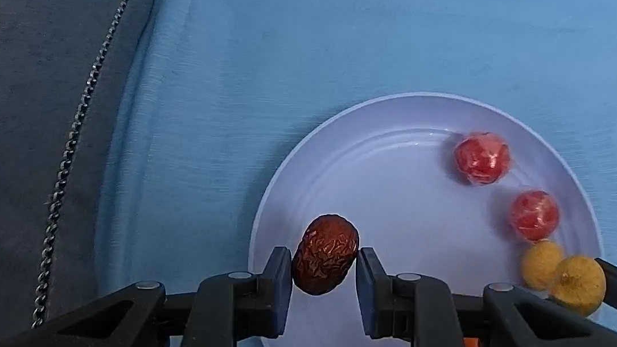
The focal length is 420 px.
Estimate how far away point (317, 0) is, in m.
0.311
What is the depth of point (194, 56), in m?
0.278
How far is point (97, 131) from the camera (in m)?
0.231
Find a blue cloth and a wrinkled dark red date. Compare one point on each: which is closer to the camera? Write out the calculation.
Blue cloth: pixel (330, 1), depth ≈ 31.0 cm
Wrinkled dark red date: pixel (326, 251), depth ≈ 14.5 cm
Depths: 14.5 < 31.0
Closer to the camera: wrinkled dark red date
